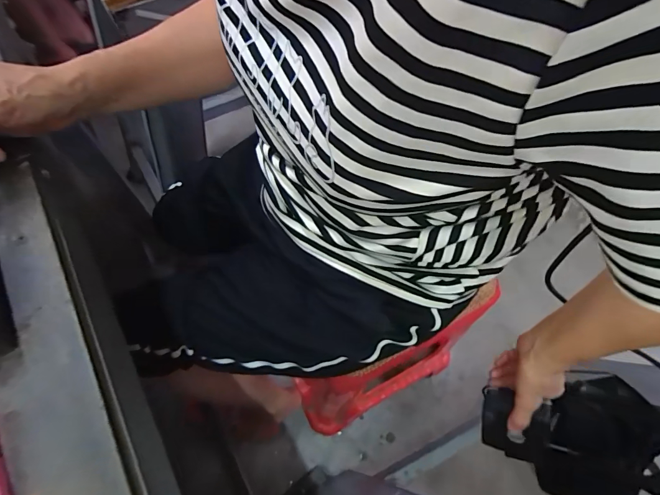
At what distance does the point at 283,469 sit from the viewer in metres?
0.81

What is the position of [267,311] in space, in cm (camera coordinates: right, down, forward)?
(-7.1, 7.2, 41.3)

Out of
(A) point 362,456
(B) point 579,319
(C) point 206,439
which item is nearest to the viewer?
(B) point 579,319

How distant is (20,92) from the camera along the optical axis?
0.27 metres

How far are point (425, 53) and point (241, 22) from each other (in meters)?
0.18

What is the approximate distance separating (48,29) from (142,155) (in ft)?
1.68

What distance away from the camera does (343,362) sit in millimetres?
413

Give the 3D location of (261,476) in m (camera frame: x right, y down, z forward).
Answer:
(-0.148, 0.492, 0.790)

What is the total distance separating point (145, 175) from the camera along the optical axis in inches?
37.69

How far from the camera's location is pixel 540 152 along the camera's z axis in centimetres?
15.6

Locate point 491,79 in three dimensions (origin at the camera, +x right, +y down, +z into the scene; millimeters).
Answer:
(58, -61, 135)

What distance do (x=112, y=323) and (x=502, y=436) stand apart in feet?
1.60

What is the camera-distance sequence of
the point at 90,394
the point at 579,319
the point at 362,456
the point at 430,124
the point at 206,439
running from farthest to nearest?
the point at 362,456 → the point at 206,439 → the point at 579,319 → the point at 90,394 → the point at 430,124

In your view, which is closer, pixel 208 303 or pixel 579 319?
pixel 579 319

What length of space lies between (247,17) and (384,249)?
197 millimetres

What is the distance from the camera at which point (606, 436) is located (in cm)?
47.3

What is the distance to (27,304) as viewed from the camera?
0.26 metres

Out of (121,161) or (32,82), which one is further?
(121,161)

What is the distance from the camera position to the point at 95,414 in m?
0.23

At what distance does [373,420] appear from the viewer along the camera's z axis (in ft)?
2.88

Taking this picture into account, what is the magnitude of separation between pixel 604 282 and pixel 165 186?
0.68m

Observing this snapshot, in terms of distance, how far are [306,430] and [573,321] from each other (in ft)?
2.22

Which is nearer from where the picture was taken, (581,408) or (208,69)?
(208,69)
